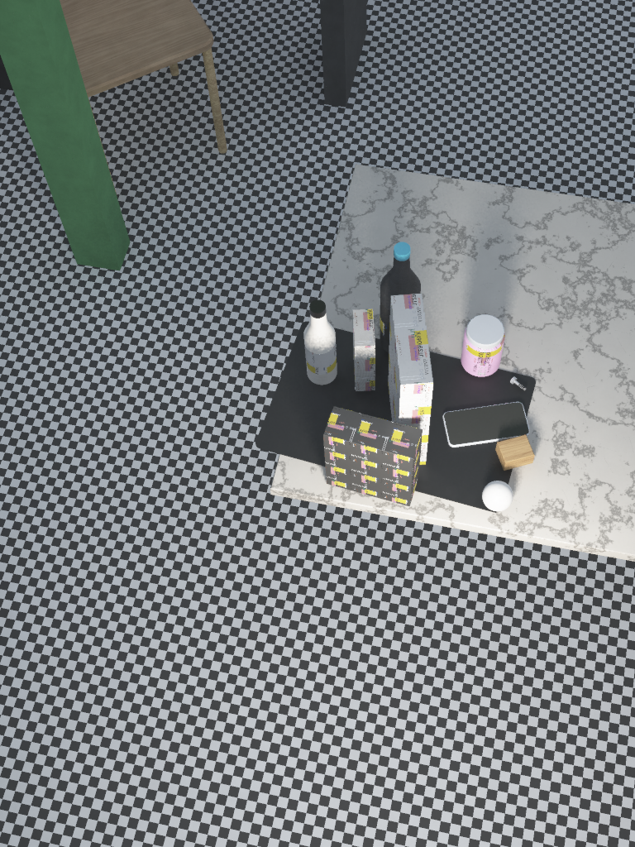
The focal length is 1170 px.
distance from the box at pixel (410,366) to the block at pixel (514,452) is roughly 0.34 metres
From the viewpoint of this photo, the box at pixel (410,366) is 1.98 metres away.
As far as I can tell, the block at pixel (514,452) is 2.20 metres from the camera.
The bottle at pixel (320,346) sits 2.20 metres from the camera.
Relative to the camera, point (281,312) sits at a depth of 3.42 metres.
Along the camera's viewing axis, point (5,270) is 3.53 metres out.
Measured from the camera, point (469,352) is 2.26 metres away.
From the viewpoint of this photo, point (361,520) is 3.10 metres away.
